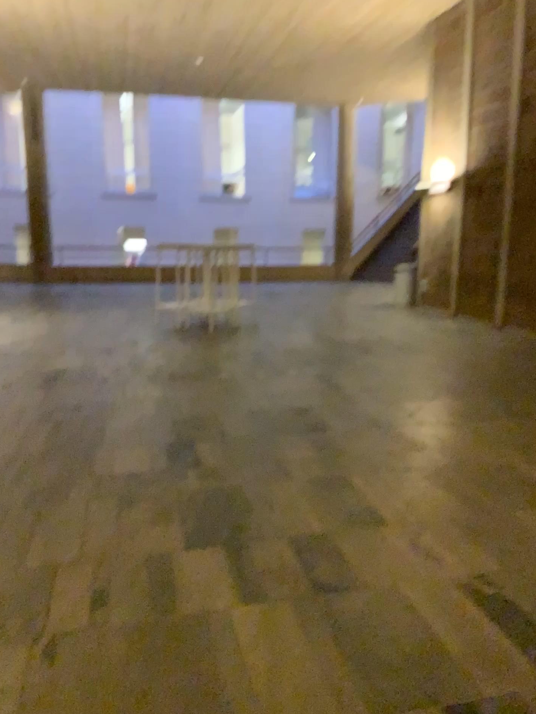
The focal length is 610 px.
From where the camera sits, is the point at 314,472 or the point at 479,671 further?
the point at 314,472

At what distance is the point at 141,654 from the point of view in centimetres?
200

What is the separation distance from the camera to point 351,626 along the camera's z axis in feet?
7.05

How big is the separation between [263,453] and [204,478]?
539 mm

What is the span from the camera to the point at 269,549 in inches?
106

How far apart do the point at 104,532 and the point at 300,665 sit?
1.25 m

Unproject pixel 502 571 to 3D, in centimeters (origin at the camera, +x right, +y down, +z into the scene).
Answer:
(96, 89, 252)

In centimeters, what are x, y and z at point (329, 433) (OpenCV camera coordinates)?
(43, 53, 427)

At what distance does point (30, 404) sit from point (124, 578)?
2.75 m

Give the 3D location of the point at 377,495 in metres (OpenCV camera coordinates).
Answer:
(0.58, 0.74, 3.27)

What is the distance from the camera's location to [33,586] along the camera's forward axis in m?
2.40

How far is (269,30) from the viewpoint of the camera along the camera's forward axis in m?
4.04

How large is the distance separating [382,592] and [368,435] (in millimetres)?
1907

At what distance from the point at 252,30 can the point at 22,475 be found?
10.4 ft

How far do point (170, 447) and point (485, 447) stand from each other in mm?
2061

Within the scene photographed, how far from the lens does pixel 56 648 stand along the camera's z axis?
80.0 inches

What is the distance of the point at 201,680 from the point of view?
6.15ft

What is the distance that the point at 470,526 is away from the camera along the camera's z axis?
2.92m

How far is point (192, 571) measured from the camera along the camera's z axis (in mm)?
2500
